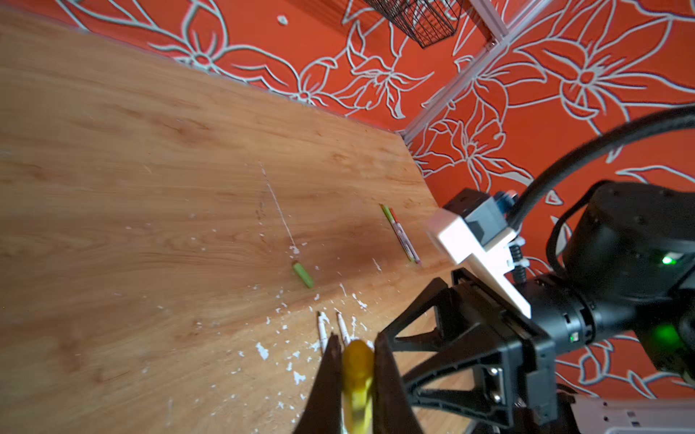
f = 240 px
Between point (610, 166) and point (254, 239), the more distant from the lens is point (610, 166).
Measured point to point, point (609, 144) and point (126, 14) are 62 cm apart.
Of point (66, 216) and point (609, 144), the lower depth value goes to point (609, 144).
From the camera's viewpoint, the closer of point (126, 14) and point (293, 97) is point (126, 14).
